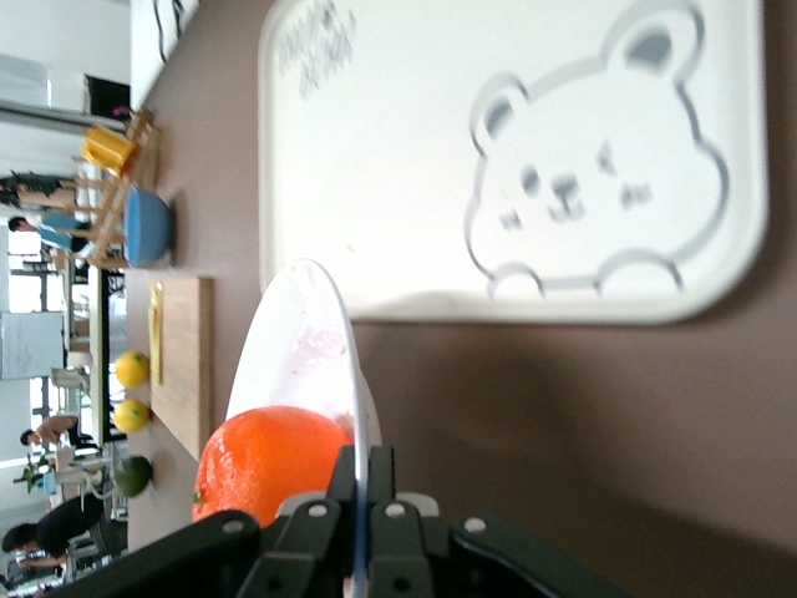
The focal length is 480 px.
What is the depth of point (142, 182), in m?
0.916
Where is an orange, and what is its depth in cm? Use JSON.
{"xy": [272, 454], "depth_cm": 18.0}
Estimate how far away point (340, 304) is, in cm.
19.2
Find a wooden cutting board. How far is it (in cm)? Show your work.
Pixel: (181, 401)
Opposite edges: (181, 277), (181, 444)
Size in the image = 444 - 277 = 167 px
True size ~ 23.8 cm
Depth = focal length * true size / size in the image = 480 * 23.8 / 167 = 68.4 cm
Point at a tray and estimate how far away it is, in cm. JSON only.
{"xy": [482, 161], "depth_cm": 23.4}
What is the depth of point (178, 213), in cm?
75.7
